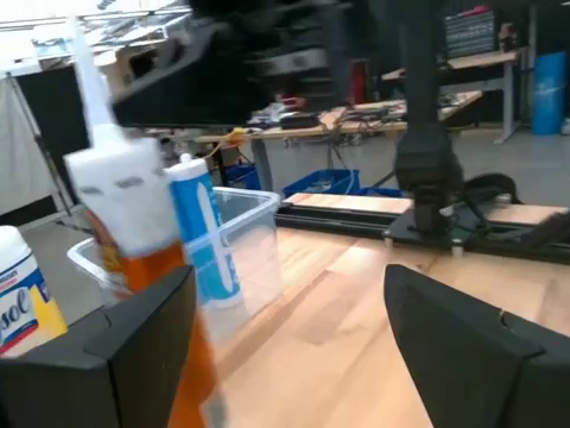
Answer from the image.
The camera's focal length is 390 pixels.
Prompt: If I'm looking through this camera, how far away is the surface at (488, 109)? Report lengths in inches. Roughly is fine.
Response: 164 in

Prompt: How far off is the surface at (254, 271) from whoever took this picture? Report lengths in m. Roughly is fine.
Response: 0.52 m

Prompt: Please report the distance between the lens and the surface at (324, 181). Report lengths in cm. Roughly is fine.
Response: 331 cm

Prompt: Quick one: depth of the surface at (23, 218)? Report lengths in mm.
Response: 4004 mm

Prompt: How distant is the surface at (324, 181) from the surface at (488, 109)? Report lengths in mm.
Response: 2155 mm

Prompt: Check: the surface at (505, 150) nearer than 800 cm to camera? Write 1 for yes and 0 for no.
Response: 1

